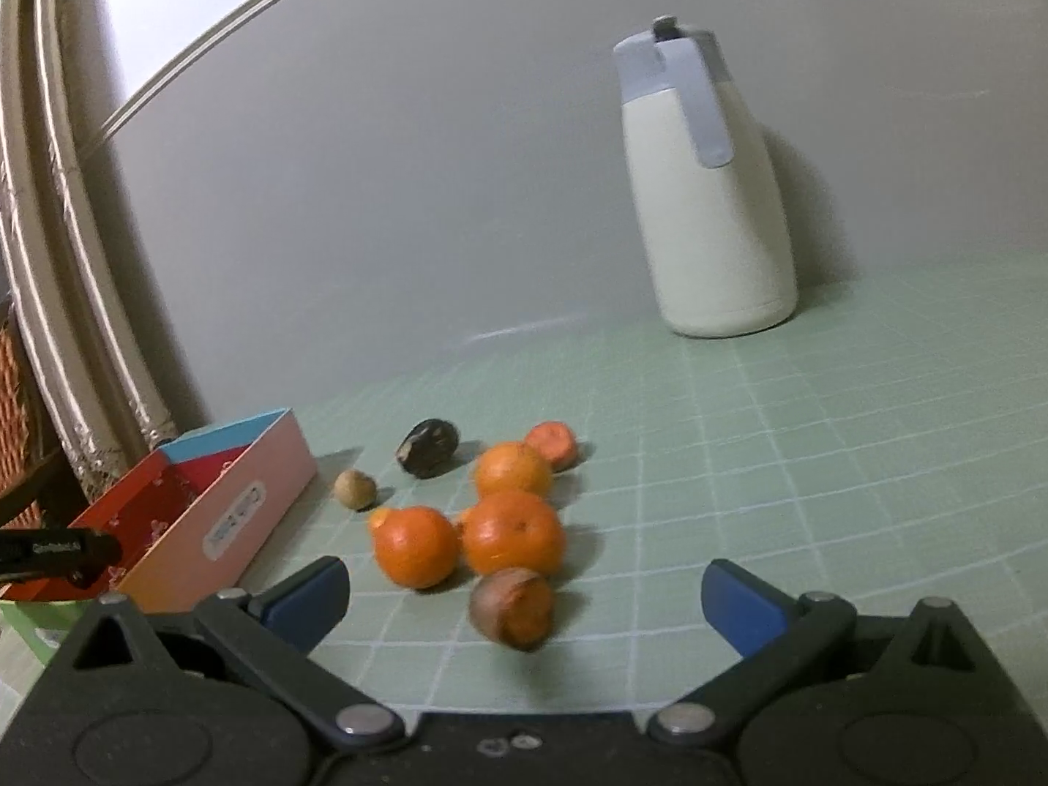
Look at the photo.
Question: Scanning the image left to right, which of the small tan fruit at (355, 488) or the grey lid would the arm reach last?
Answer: The grey lid

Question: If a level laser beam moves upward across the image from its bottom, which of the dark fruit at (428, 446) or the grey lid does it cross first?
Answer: The dark fruit

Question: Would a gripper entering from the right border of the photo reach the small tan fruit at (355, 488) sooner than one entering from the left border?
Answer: No

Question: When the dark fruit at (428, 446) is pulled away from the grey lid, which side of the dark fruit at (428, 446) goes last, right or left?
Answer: Right

